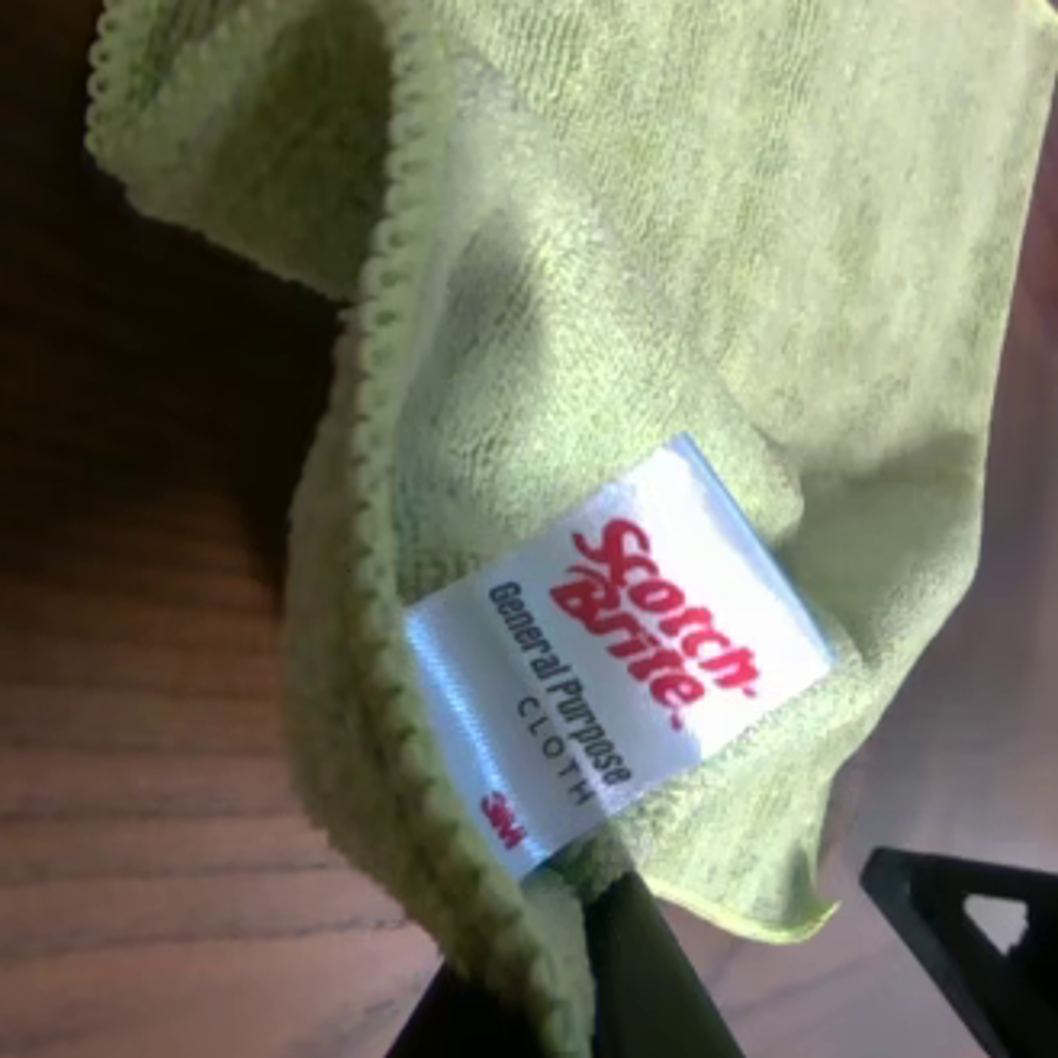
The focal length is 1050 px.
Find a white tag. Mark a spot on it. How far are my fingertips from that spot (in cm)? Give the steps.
Where the fingertips would meet: at (548, 917), depth ≈ 9.5 cm
White tag: at (625, 641), depth ≈ 10.2 cm
Ahead = object depth - fingertip depth = 10.2 - 9.5 = 0.7 cm
Right of the fingertips ≈ 0.7 cm
Down from the fingertips ≈ -2.5 cm
Straight-line distance = sqrt(ahead^2 + right^2 + down^2) = sqrt(0.7^2 + 0.7^2 + (-2.5)^2) = 2.7 cm
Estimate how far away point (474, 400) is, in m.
0.116
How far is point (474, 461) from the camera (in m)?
0.117
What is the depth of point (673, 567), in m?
0.107
